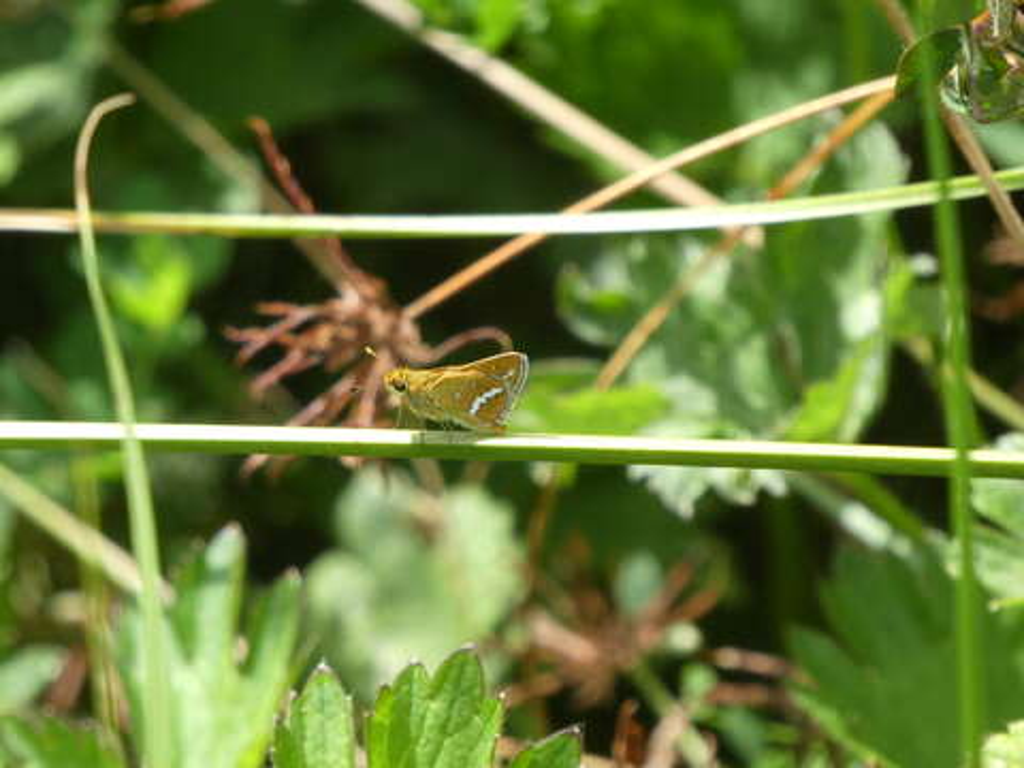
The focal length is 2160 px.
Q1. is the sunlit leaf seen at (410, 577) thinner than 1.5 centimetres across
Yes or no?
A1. No

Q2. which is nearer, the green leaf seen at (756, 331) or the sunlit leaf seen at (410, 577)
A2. The green leaf

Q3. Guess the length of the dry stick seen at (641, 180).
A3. ~6 centimetres

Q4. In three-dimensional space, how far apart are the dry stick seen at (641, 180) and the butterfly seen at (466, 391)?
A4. ~4 centimetres

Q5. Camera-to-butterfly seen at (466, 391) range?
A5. ~23 centimetres

